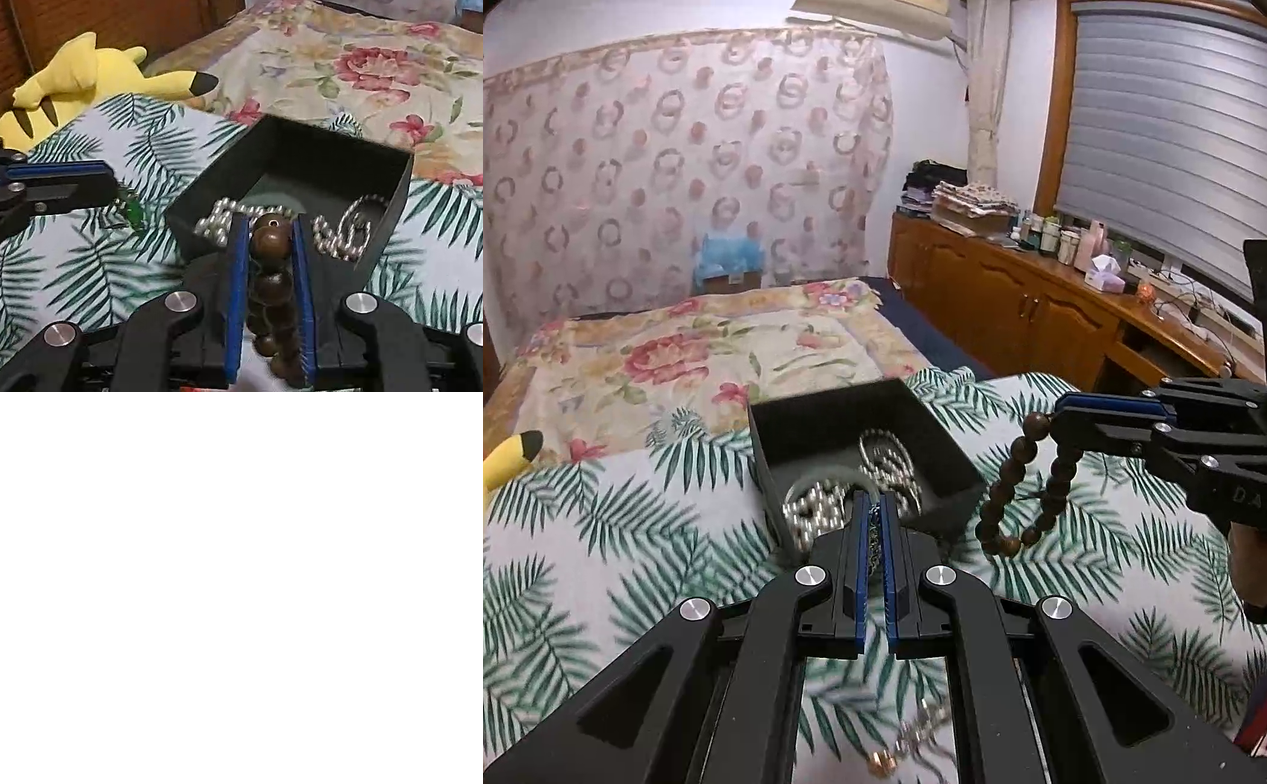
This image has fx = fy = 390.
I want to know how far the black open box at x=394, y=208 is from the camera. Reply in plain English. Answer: Approximately 24.5 cm.
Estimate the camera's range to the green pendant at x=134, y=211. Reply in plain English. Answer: 23.4 cm from the camera.
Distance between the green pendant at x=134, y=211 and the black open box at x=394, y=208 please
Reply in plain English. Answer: Just about 16.5 cm.
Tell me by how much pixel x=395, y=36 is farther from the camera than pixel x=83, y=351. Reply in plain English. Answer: Estimated 108.3 cm.
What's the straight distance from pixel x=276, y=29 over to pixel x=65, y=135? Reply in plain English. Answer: About 99.4 cm, straight-line.
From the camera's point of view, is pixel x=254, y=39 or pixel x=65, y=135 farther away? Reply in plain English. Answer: pixel x=254, y=39
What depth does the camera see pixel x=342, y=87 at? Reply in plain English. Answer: Somewhere near 96.7 cm.
